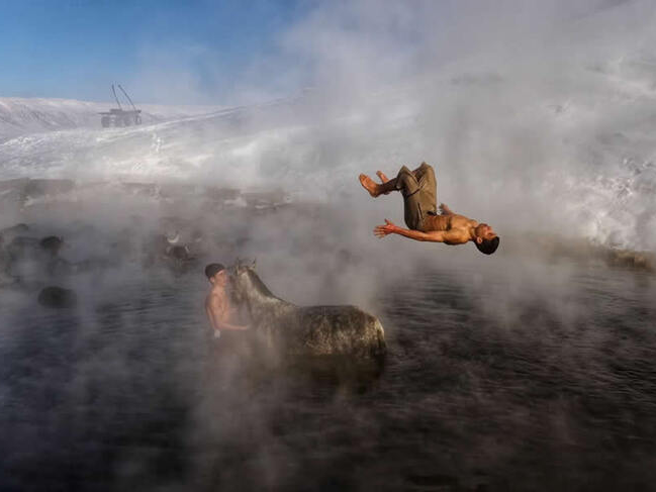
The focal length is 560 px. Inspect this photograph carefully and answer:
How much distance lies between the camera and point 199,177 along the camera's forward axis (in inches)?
2510

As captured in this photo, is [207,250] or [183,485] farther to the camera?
[207,250]

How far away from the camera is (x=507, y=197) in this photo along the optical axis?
140 feet

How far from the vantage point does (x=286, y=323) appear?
14.7 metres

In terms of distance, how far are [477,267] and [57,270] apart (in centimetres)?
2112

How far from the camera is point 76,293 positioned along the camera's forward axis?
2255 cm

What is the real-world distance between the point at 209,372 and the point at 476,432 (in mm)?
6533

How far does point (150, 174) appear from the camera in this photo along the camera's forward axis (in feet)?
217

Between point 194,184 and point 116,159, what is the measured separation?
1947cm

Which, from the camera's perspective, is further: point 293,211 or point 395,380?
point 293,211

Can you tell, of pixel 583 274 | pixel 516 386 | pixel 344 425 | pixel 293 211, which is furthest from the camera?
pixel 293 211

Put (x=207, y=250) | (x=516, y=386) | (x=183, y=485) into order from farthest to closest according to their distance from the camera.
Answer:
(x=207, y=250) → (x=516, y=386) → (x=183, y=485)

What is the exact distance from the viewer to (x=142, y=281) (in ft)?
82.1

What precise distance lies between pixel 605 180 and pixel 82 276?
33.6m

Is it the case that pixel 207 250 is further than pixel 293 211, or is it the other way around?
pixel 293 211

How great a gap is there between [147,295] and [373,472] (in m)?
15.4

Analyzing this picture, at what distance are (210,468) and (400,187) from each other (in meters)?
6.88

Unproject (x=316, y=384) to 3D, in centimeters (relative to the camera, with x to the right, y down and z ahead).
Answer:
(-25, 316, 1271)

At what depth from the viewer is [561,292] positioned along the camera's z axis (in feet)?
75.2

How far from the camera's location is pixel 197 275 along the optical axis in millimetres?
26696

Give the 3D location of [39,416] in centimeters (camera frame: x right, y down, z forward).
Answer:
(-567, 336, 1108)

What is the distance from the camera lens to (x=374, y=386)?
12651 mm

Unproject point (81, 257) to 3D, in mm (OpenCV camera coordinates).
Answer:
(-14076, 634, 32081)
